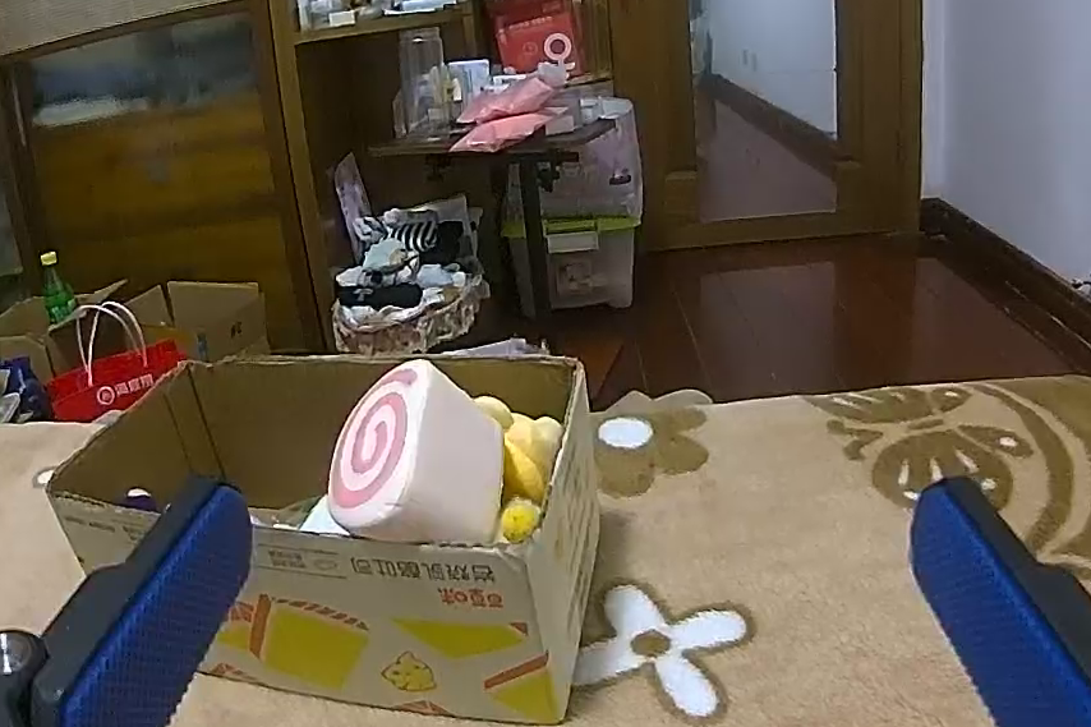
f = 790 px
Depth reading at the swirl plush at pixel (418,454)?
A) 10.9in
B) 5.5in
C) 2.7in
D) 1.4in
A)
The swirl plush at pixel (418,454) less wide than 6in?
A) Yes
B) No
A)
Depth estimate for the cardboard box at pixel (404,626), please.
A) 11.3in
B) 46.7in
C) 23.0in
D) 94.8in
A)
